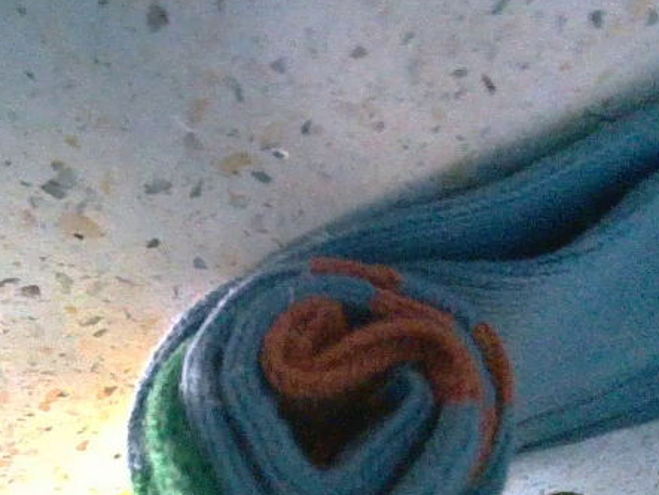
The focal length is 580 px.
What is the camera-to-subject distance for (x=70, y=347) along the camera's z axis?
0.08 meters

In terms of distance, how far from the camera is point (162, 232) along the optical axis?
7.1cm

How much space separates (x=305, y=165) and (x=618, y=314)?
6.6cm

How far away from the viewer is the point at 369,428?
6.8 cm

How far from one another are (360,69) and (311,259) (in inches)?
0.95

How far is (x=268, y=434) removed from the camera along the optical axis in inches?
2.49

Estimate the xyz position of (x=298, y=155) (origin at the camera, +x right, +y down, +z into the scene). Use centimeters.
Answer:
(-0.4, -1.1, 7.1)

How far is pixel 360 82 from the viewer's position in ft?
0.22

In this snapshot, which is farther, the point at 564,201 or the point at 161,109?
the point at 564,201

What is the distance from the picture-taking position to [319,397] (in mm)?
67

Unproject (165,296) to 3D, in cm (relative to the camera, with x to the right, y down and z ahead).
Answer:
(-2.2, 0.7, 7.7)

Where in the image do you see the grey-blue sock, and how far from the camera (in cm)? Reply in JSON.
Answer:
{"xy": [330, 440], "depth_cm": 7.0}

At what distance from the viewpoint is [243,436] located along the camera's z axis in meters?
0.06

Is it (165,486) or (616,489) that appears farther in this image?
(616,489)

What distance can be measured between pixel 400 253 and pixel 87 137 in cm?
4.4

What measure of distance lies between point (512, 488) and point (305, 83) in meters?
0.14

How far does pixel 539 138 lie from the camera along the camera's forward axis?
0.08 m
